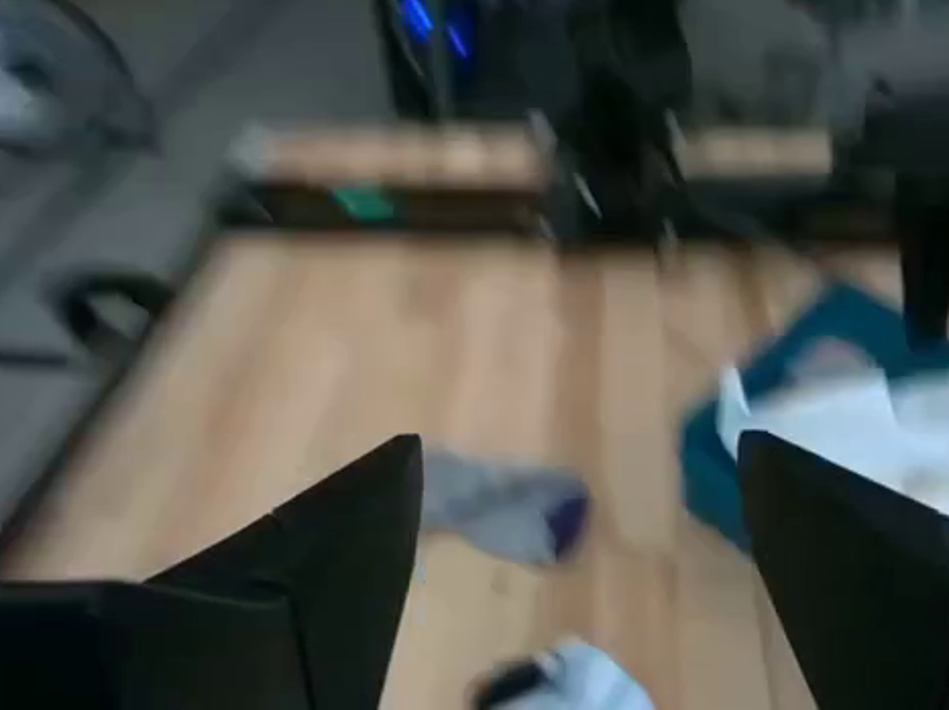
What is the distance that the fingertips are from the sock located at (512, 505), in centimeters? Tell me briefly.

The distance separating the sock located at (512, 505) from the fingertips is 30.9 cm.

